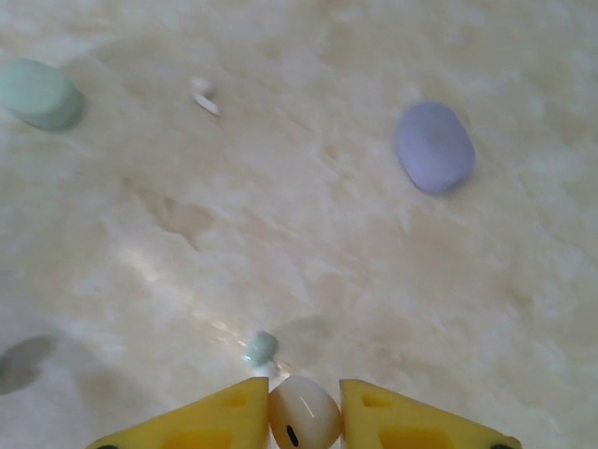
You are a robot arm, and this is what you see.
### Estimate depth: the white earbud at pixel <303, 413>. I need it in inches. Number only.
3.2

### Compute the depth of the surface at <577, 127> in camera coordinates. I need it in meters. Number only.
0.298

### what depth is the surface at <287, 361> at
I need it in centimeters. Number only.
25.2

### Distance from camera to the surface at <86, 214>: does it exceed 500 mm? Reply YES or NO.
NO

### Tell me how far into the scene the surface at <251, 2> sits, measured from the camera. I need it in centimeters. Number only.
35.1

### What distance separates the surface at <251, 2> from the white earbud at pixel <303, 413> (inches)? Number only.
13.7

